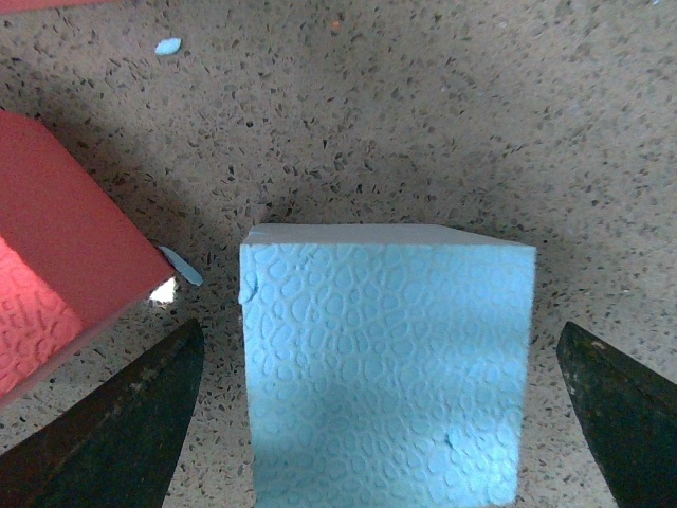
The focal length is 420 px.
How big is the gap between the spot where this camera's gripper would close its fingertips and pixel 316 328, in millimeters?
25

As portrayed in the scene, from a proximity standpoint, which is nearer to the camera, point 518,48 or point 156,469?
point 156,469

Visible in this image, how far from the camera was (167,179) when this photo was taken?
0.430 feet

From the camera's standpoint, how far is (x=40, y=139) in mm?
114

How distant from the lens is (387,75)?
13.7cm

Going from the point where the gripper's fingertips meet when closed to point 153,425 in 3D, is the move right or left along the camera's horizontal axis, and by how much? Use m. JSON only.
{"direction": "left", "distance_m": 0.045}

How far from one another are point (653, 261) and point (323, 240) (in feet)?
0.468

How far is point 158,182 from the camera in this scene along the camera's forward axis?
13.1cm

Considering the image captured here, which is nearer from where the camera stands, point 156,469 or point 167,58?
point 156,469

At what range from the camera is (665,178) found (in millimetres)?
155

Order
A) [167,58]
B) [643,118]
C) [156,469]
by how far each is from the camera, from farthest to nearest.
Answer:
[643,118] → [167,58] → [156,469]

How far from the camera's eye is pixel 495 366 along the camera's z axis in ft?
0.289

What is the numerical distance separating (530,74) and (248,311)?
0.418ft

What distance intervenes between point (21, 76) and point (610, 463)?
0.179 meters

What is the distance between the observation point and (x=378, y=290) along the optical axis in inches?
3.27

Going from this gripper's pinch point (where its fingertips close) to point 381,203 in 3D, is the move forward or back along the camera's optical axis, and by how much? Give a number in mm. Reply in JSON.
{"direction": "forward", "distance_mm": 40}

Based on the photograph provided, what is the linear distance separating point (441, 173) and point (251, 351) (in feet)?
0.306

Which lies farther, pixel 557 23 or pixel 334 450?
pixel 557 23

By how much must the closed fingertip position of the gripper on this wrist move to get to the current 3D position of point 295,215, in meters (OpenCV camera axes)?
(-0.024, -0.033, 0.036)

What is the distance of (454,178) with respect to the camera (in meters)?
0.144

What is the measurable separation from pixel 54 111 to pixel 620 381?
16.0cm

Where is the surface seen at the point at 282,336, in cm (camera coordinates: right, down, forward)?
(-1.1, 1.5, 8.1)

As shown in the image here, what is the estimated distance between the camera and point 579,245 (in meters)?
0.154

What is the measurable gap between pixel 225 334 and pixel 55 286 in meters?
0.067

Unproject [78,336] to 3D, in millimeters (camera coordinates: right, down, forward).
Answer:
(-50, 14, 80)

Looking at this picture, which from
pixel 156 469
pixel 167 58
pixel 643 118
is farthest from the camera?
pixel 643 118

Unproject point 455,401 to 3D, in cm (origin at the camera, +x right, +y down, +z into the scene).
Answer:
(2.5, 3.0, 8.8)
